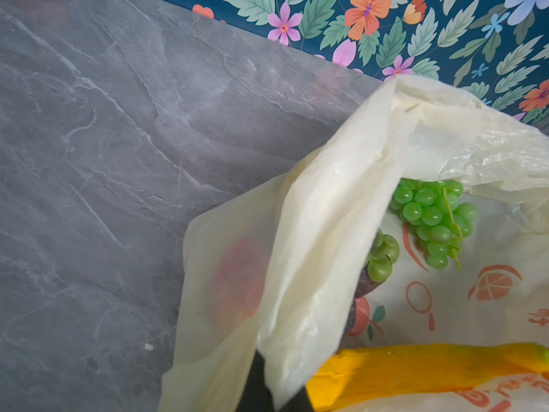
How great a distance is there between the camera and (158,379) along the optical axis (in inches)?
5.67

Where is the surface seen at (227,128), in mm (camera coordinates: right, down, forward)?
(-52, -79, 253)

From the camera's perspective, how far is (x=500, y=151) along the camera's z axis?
0.211 meters

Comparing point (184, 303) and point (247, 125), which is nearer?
point (184, 303)

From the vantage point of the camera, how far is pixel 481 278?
0.233 m

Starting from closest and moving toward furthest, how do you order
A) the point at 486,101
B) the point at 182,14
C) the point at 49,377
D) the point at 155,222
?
the point at 49,377 < the point at 155,222 < the point at 182,14 < the point at 486,101

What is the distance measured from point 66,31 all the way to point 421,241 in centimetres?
43.6

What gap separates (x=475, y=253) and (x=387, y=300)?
118 millimetres

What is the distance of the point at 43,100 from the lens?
0.202 m

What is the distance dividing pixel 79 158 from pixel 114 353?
0.143m

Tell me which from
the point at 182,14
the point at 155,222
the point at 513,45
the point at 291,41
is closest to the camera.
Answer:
the point at 155,222

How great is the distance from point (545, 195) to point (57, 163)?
1.410 feet

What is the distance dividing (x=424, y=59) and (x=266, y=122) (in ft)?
1.254

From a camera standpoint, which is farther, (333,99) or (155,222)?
(333,99)

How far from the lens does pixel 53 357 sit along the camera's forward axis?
0.440ft

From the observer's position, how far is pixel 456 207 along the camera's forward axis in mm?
248

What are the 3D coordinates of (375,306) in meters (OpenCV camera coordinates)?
(0.095, 0.088, 0.215)

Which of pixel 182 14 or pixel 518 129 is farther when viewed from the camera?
pixel 182 14

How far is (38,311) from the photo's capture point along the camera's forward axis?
0.141 m

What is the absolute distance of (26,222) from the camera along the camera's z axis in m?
0.159

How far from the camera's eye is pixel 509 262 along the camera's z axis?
0.738 feet

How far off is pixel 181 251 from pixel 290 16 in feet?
1.272

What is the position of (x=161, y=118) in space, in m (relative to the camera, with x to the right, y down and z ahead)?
(-0.113, -0.082, 0.232)
